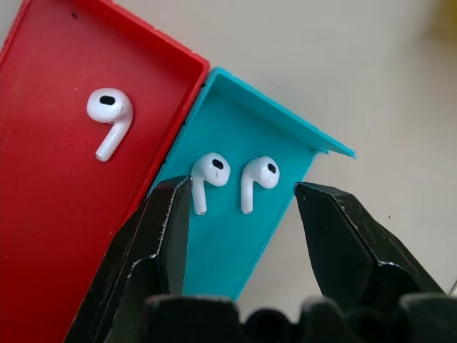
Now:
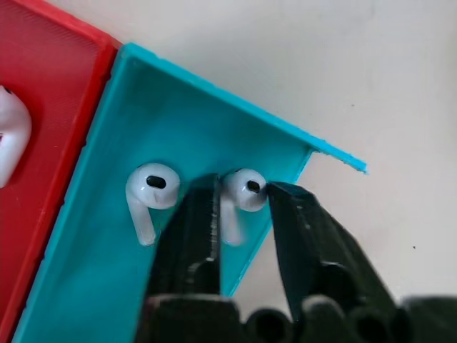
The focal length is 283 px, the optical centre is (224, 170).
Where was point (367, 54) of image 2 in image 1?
[340, 45]
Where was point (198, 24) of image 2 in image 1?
[219, 24]
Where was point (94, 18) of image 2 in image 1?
[151, 19]
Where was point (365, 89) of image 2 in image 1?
[342, 71]
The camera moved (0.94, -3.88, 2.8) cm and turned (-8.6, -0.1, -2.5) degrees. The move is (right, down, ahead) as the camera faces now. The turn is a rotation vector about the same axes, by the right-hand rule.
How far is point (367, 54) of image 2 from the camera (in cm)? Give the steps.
In image 1: (340, 45)
Lens distortion: small
Without the rotation = (340, 45) rotated by (8.6, 0.1, 2.5) degrees = (357, -4)
Disparity in y = -4 - 54 = -58 px
Pixels from centre = -4 - 170 = -174 px
Depth = (focal length * move down - pixels from centre * move ahead) / disparity = (283 * (-3.88) - (-174) * 2.8) / (-58) = (-1098.04 - (-487.2)) / (-58) = -610.84 / (-58) = 10.5 cm
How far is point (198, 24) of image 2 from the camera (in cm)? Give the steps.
In image 1: (219, 24)
Lens distortion: small
Without the rotation = (219, 24) rotated by (8.6, 0.1, 2.5) degrees = (227, -35)
Disparity in y = -35 - 24 = -59 px
Pixels from centre = -35 - 170 = -205 px
Depth = (focal length * move down - pixels from centre * move ahead) / disparity = (283 * (-3.88) - (-205) * 2.8) / (-59) = (-1098.04 - (-574)) / (-59) = -524.04 / (-59) = 8.9 cm
